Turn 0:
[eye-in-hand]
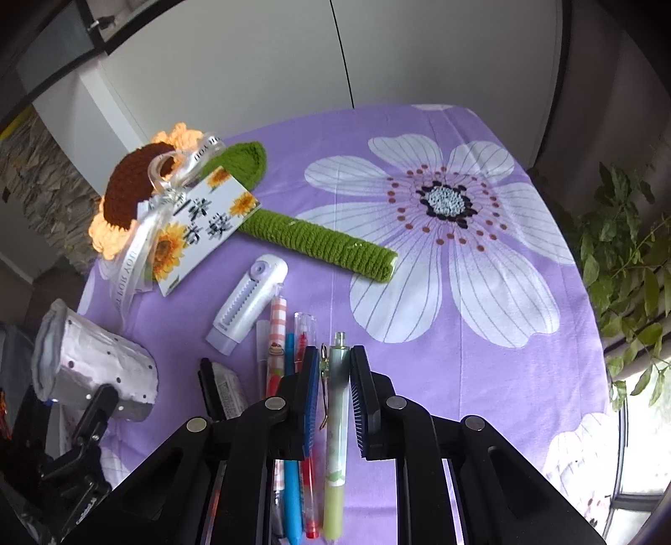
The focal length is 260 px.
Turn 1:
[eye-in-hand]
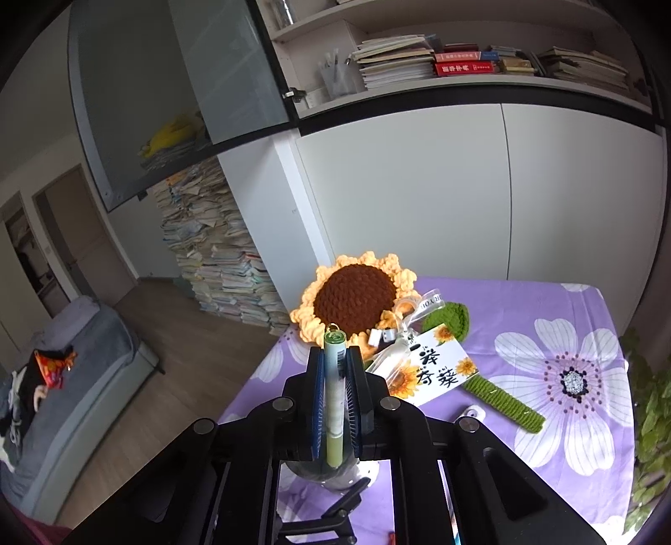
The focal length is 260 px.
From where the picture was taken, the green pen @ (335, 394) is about 119 mm away.
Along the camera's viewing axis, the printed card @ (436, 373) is 278 mm out.
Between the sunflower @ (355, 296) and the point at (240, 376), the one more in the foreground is the sunflower @ (355, 296).
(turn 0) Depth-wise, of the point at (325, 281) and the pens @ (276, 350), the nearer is the pens @ (276, 350).
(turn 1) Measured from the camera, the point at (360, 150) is 561 mm away.
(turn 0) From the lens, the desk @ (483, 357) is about 135 mm away.
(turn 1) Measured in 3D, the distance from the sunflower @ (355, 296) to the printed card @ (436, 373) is 158 mm.
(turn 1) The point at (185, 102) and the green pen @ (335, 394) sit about 551 mm from each other.
